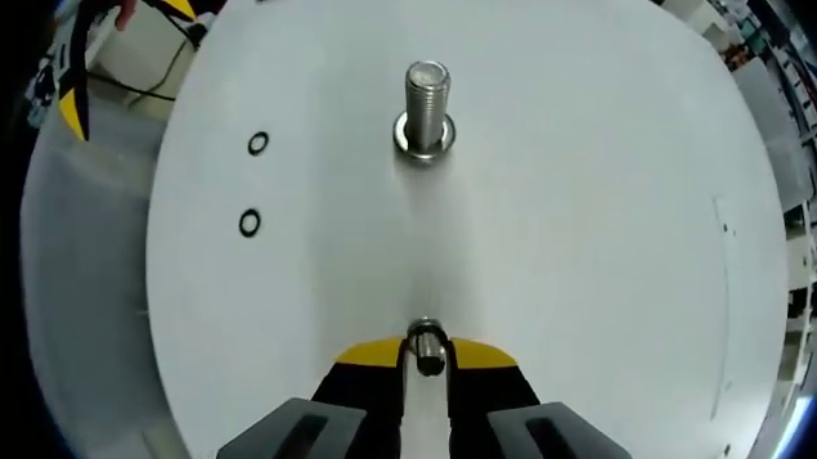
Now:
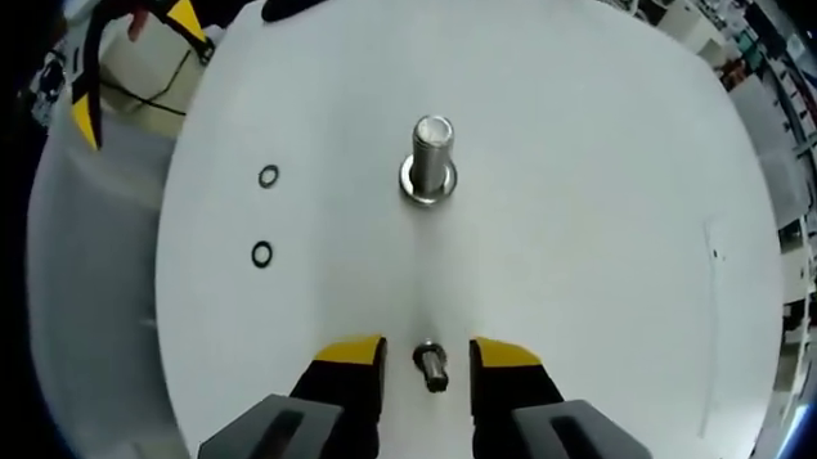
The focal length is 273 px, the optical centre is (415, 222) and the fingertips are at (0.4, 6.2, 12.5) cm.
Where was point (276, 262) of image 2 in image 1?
[264, 231]
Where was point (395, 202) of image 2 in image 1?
[389, 160]
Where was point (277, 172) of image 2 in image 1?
[266, 139]
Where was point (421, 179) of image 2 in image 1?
[416, 133]
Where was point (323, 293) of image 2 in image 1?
[313, 263]
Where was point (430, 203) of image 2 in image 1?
[427, 159]
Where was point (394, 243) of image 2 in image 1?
[388, 204]
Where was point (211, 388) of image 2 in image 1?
[205, 374]
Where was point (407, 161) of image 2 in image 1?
[401, 118]
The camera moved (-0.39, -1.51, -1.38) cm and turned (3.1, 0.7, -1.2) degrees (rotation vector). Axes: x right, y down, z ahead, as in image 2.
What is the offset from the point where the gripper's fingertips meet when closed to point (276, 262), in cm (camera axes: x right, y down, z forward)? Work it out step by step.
Same point in image 1: (264, 231)
Lens distortion: too large to triangulate
Depth by eye ≈ 16.9 cm
Right of the camera ≈ -9.6 cm
Down from the camera ≈ 2.8 cm
From the fingertips = (right, down, depth) − fingertips = (-9.6, 2.8, 16.9) − (0.4, 6.2, 12.5) = (-10.0, -3.4, 4.4) cm
If I closed now, would that point be between the fingertips? no
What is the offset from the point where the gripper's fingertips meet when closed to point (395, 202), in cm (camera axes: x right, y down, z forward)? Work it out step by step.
Same point in image 1: (389, 160)
Lens distortion: small
Corrected for the turn = (389, 160) rotated by (-3.1, -0.7, 1.2) degrees = (387, 175)
Shift in y = 175 − 202 = -27 px
Pixels from centre = 175 − 222 = -47 px
Depth = (focal length × move down − pixels from centre × move ahead) ÷ shift = (273 × (-1.51) − (-47) × (-1.38)) ÷ (-27) = (-412.23 − 64.86) ÷ (-27) = -477.09 ÷ (-27) = 17.7 cm
Right of the camera = (x − centre x) × depth ÷ focal length = (395 − 415) × 17.7 ÷ 273 = -1.3 cm
Down from the camera = (y − centre y) × depth ÷ focal length = (202 − 222) × 17.7 ÷ 273 = -1.3 cm
From the fingertips = (right, down, depth) − fingertips = (-1.3, -1.3, 17.7) − (0.4, 6.2, 12.5) = (-1.7, -7.5, 5.2) cm
If I closed now, would that point be between the fingertips? no
